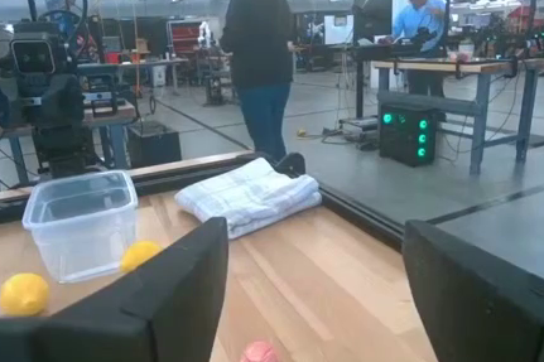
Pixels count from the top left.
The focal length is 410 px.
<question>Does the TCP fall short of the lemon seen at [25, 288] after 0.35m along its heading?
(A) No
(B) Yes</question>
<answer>A</answer>
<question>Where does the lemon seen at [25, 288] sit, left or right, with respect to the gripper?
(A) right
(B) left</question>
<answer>B</answer>
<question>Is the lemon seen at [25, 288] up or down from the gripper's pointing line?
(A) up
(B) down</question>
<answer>B</answer>
